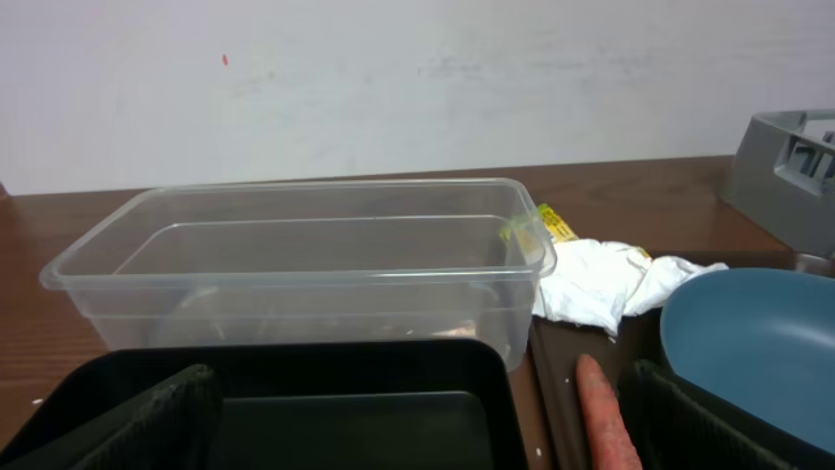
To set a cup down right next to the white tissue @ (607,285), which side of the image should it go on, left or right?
right
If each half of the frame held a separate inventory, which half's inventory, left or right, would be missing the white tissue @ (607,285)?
left
